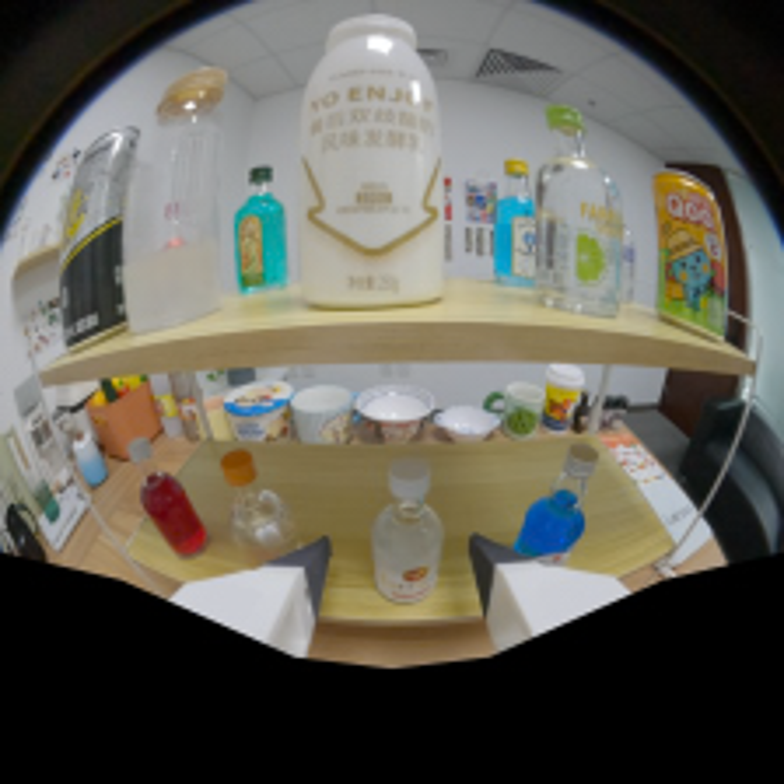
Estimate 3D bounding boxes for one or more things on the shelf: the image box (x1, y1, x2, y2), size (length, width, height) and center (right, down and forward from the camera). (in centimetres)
clear bottle with white cap: [371, 458, 444, 602]; [3.5, 2.5, 9.8]; [0.8, 8.3, 14.4] cm
clear bottle with orange cap: [220, 448, 301, 556]; [3.5, 2.1, 9.8]; [-7.2, 8.2, 15.3] cm

